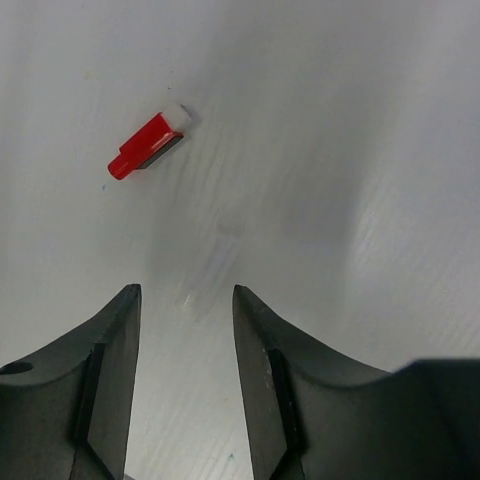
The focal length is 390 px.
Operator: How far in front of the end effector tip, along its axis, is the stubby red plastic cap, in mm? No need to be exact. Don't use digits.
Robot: Fifty-two millimetres.
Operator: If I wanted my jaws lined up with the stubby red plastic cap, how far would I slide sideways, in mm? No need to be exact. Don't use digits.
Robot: Ten millimetres to the left.
